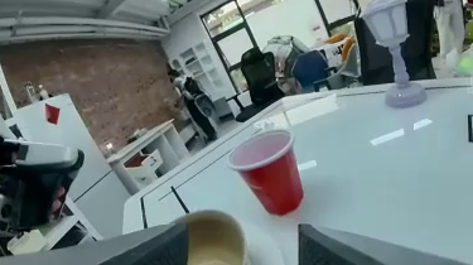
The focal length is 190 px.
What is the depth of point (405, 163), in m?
0.167
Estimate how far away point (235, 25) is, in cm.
397.6
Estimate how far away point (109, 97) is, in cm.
248.9
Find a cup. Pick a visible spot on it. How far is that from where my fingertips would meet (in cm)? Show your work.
Where the fingertips would meet: pixel (224, 223), depth ≈ 10.7 cm
Cup: pixel (265, 162), depth ≈ 15.7 cm
Forward = object depth − fingertip depth = 15.7 − 10.7 = 5.0 cm
Right of the fingertips ≈ 3.2 cm
Down from the fingertips ≈ -2.9 cm
Distance = √(forward² + right² + down²) = √(5.0² + 3.2² + (-2.9)²) = 6.6 cm
